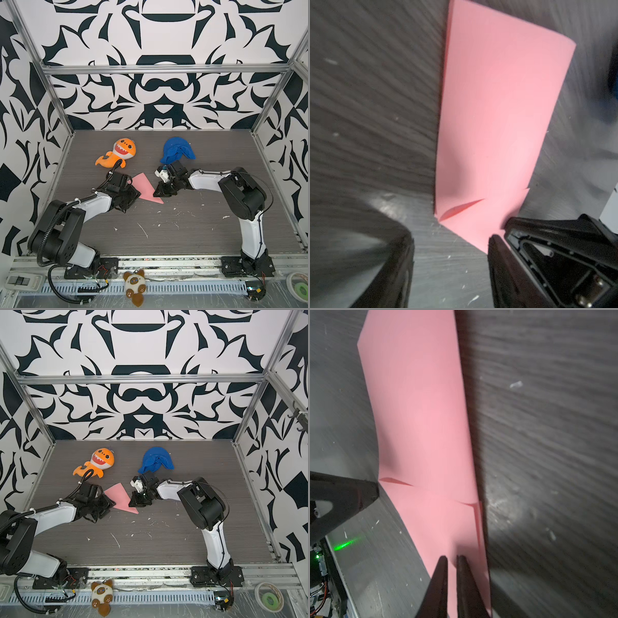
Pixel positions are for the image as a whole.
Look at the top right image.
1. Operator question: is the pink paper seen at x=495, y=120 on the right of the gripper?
Yes
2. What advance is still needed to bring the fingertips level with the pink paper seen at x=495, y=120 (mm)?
~35 mm
